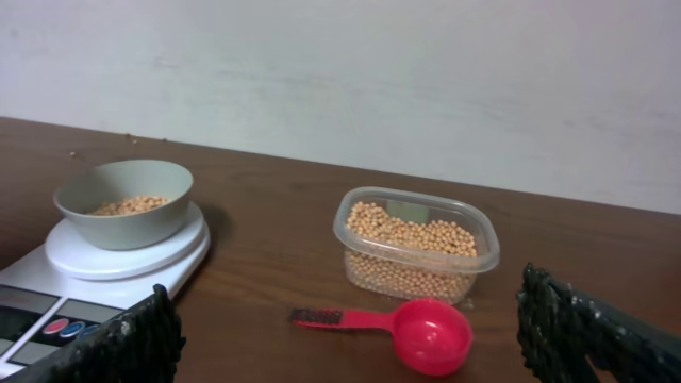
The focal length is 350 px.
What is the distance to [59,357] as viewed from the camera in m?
0.063

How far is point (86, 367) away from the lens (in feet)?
0.208

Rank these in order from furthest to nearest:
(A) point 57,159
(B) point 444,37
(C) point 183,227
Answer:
(A) point 57,159, (B) point 444,37, (C) point 183,227

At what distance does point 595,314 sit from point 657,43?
0.634m

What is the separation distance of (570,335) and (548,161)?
0.602 meters

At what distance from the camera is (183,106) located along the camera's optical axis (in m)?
0.629

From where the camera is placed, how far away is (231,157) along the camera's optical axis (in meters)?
0.624

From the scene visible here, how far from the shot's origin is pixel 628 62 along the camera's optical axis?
0.508 metres

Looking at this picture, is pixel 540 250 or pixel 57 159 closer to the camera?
pixel 540 250

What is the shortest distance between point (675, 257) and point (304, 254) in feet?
1.657

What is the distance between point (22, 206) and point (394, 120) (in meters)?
0.538

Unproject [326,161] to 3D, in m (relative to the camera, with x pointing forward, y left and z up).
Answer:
(0.639, 0.020, 0.053)

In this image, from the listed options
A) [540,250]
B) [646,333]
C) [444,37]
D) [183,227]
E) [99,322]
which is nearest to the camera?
[646,333]

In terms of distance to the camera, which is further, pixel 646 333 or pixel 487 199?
pixel 487 199

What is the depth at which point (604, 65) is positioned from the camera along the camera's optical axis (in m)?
0.514

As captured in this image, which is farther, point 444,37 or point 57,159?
point 57,159

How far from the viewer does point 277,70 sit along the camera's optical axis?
1.899ft

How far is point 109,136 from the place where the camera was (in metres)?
0.660

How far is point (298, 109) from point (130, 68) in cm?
31.1

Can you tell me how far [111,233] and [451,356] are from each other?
302mm

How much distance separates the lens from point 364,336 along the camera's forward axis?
30.9 cm

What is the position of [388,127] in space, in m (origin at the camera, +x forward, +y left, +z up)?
(0.596, -0.089, 0.108)

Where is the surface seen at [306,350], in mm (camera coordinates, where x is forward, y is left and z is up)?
(292, 25, -136)
